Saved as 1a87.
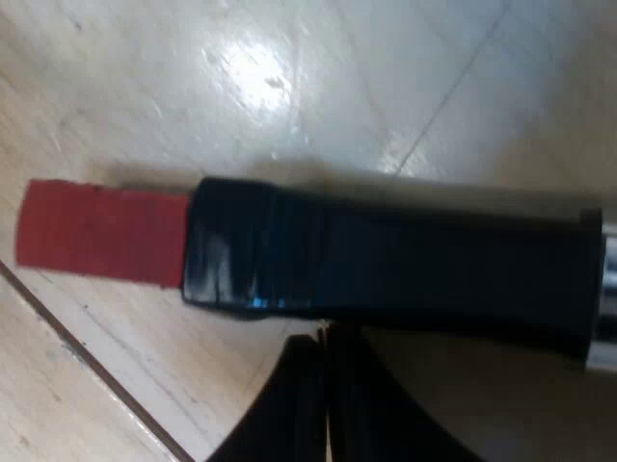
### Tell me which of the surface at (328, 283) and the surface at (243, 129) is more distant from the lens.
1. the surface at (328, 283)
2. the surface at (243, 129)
2. the surface at (243, 129)

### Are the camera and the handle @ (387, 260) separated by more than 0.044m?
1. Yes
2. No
1. Yes

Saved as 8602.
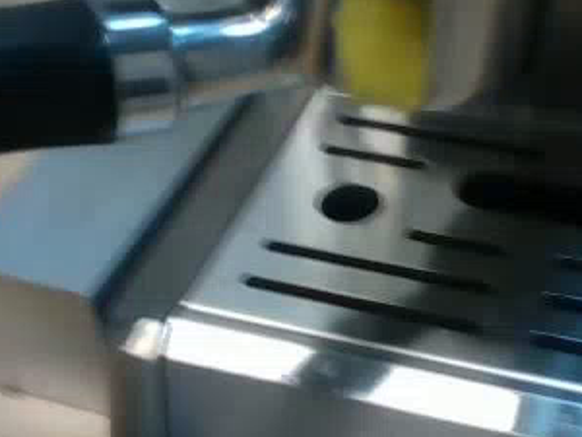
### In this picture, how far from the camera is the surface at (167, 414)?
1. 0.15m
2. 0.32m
2. 0.32m

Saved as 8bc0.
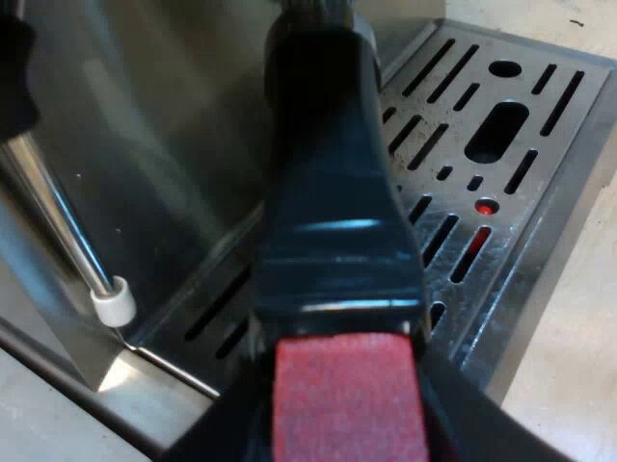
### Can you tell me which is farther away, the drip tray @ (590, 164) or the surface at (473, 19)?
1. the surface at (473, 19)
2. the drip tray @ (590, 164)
1. the surface at (473, 19)

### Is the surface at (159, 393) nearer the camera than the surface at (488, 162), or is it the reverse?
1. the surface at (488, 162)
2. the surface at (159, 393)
2. the surface at (159, 393)

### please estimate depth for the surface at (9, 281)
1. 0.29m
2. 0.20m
2. 0.20m

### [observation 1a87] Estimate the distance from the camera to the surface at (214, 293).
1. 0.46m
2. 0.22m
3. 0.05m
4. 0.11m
4. 0.11m

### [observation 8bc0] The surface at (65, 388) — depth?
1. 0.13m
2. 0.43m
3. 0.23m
3. 0.23m

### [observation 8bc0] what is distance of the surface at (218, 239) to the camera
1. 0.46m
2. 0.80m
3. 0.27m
3. 0.27m

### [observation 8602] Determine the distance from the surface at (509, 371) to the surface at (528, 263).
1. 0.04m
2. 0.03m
1. 0.04m

